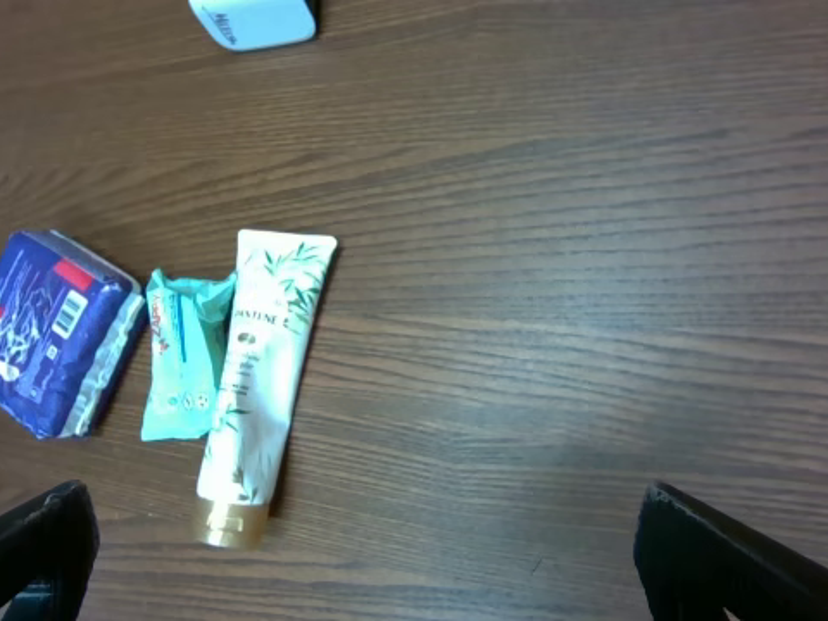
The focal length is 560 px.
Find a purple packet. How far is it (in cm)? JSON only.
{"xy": [54, 321], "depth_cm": 40.9}
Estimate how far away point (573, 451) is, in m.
0.332
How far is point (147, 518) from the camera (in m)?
0.428
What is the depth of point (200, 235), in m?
0.448
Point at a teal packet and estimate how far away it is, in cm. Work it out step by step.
Position in the image: (188, 302)
Edges: (181, 439), (191, 279)
Apparent size = sqrt((191 - 181)^2 + (439 - 279)^2) = 160 px
Physical size ≈ 11.8 cm
Depth = focal length * physical size / apparent size = 560 * 11.8 / 160 = 41.3 cm
